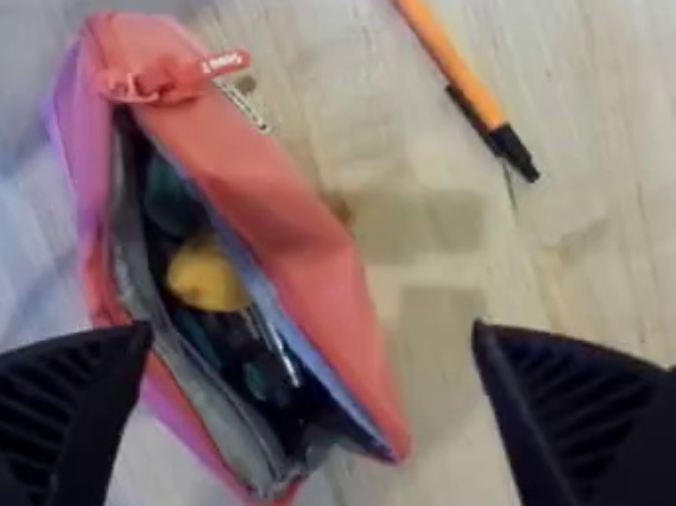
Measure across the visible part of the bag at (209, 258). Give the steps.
Actual span ~ 21.0 cm
Edge pixels: (81, 30), (321, 458)
Span in the image = sqrt((321 - 81)**2 + (458 - 30)**2) = 491 px
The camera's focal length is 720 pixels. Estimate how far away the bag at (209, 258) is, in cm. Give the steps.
Depth = focal length * actual span / span in the image = 720 * 21.0 / 491 = 30.8 cm
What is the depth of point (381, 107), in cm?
35.5
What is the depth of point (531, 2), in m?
0.355
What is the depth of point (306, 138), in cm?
35.3
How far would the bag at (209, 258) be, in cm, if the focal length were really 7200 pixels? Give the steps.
Depth = focal length * actual span / span in the image = 7200 * 21.0 / 491 = 307.9 cm
